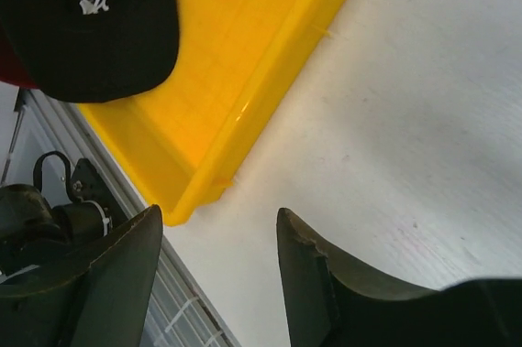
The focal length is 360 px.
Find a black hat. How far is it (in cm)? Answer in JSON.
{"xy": [89, 17], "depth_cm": 35.8}
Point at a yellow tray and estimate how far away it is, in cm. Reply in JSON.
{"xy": [258, 10], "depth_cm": 31.3}
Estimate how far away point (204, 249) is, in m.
0.371
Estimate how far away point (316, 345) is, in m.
0.083
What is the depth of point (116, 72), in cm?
38.1
